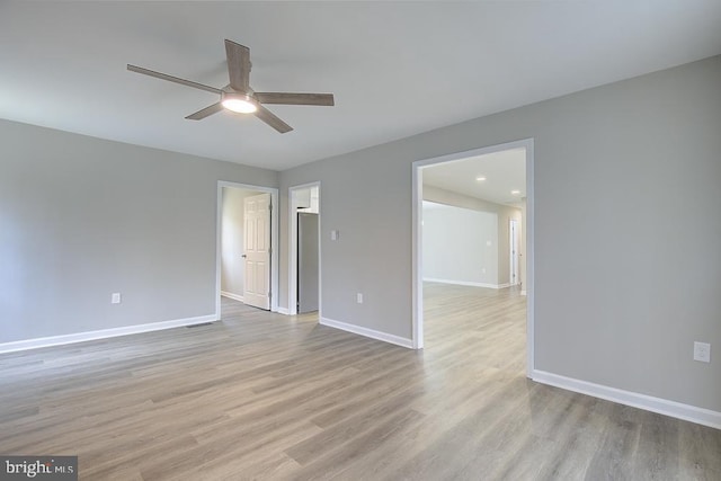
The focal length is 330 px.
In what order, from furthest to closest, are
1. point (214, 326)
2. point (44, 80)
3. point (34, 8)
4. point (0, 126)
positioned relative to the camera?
point (214, 326), point (0, 126), point (44, 80), point (34, 8)

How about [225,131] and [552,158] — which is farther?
[225,131]

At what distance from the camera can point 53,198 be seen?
149 inches

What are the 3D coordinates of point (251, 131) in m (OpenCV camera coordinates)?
(-1.25, -1.25, 3.74)

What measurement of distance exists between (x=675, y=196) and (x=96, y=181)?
19.1 feet

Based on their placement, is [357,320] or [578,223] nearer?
[578,223]

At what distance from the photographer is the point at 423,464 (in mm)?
1792

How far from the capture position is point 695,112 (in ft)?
7.35

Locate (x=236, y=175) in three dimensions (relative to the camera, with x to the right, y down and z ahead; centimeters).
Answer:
(-203, -107, 532)

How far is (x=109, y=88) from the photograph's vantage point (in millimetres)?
2699

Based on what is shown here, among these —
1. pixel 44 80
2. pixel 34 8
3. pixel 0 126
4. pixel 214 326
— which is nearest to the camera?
pixel 34 8

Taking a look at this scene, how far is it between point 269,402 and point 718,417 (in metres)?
3.06

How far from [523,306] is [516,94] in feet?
15.1

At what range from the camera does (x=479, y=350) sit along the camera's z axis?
3701mm

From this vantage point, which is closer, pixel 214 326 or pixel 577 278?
pixel 577 278

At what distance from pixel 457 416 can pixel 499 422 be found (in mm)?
271

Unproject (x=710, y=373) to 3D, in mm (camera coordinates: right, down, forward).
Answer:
(2332, 886, 2172)

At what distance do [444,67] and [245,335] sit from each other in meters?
3.85

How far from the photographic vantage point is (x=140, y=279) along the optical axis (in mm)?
4379

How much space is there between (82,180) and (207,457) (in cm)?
384

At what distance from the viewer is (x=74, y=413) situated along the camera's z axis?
7.60 ft

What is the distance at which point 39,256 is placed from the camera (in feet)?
12.2

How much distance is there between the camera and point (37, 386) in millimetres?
2723
